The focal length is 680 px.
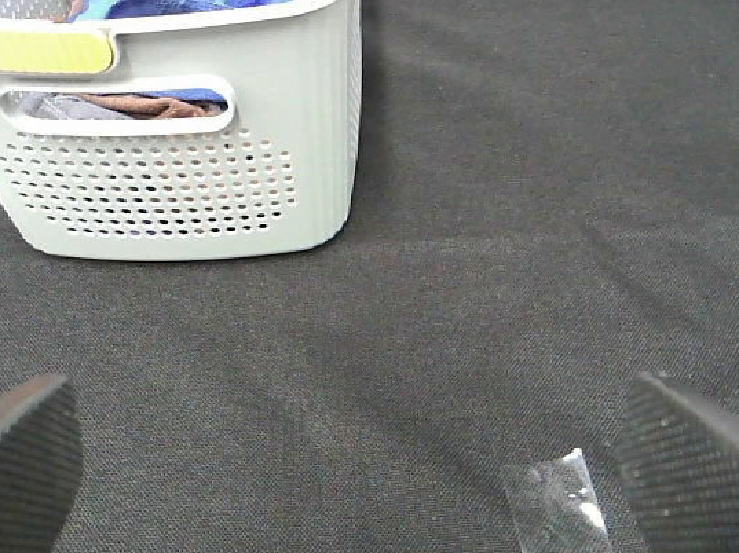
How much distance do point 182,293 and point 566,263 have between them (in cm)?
25.8

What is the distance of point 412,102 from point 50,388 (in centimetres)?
50.1

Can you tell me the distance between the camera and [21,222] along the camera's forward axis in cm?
43.3

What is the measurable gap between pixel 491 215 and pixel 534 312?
8.8cm

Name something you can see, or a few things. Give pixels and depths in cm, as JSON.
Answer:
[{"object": "grey perforated basket", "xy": [189, 179], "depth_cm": 39.6}]

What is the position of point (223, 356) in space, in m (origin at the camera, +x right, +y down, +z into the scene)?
(-0.090, 0.050, 0.421)

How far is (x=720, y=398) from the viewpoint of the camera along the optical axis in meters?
0.400

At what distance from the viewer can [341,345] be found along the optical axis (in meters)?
0.425

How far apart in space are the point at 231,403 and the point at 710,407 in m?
0.328

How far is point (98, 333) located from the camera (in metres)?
0.432

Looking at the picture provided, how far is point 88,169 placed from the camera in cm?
38.6

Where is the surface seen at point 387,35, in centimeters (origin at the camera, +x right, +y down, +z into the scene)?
(1.7, -22.9, 63.7)

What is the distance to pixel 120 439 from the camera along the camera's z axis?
15.31 inches

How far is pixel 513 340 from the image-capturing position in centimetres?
42.6

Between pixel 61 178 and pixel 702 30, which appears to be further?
pixel 702 30

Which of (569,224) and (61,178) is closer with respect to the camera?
(61,178)

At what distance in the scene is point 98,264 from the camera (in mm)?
466

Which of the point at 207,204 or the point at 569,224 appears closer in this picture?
the point at 207,204
